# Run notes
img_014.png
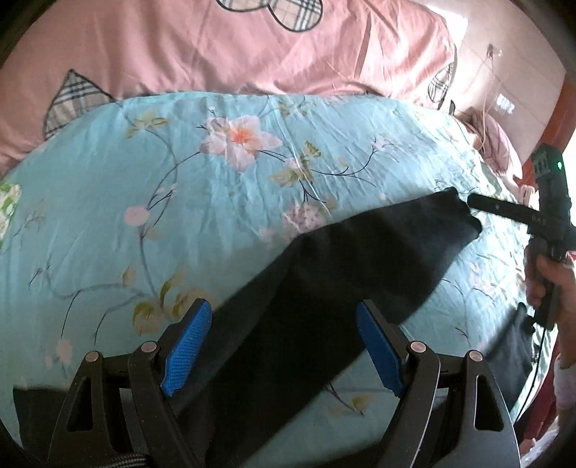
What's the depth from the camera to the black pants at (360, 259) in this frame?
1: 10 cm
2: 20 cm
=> 2
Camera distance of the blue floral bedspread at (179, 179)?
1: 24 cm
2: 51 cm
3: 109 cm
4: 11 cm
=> 1
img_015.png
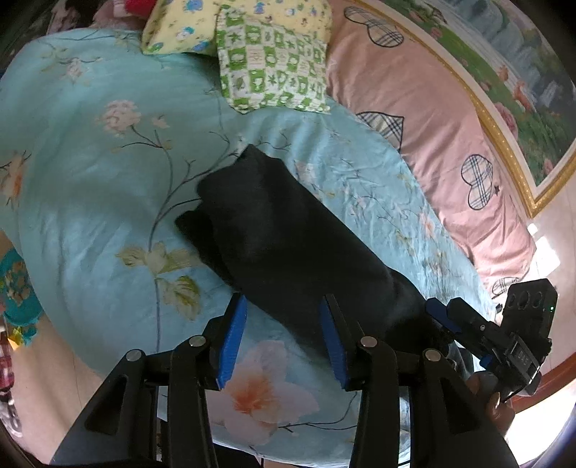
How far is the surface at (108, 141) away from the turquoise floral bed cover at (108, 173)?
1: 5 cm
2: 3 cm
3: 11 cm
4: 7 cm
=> 1
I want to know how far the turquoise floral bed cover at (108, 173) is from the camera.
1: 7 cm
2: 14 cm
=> 2
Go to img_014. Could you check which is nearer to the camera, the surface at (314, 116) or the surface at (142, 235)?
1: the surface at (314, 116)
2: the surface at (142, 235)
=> 2
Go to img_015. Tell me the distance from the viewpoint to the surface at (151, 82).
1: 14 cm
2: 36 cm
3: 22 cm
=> 3
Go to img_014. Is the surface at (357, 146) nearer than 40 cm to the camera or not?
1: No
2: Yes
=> 2
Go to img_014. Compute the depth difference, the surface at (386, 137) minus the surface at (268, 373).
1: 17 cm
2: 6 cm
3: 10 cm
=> 1
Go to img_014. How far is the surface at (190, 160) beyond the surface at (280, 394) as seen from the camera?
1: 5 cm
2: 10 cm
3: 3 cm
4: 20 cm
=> 2
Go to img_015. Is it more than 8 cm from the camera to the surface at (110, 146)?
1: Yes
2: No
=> 1
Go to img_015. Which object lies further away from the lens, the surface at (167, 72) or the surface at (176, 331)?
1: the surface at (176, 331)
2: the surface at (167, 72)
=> 2
